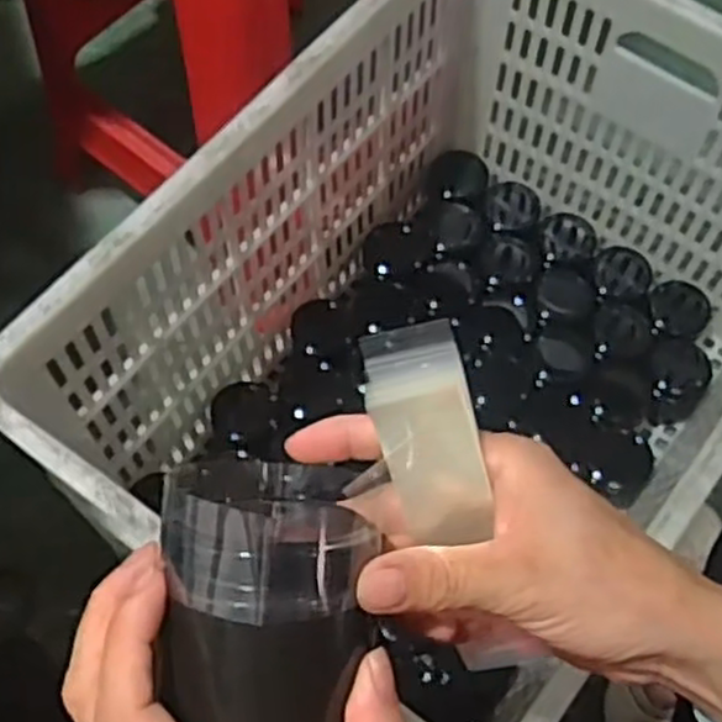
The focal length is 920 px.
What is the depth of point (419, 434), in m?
0.294
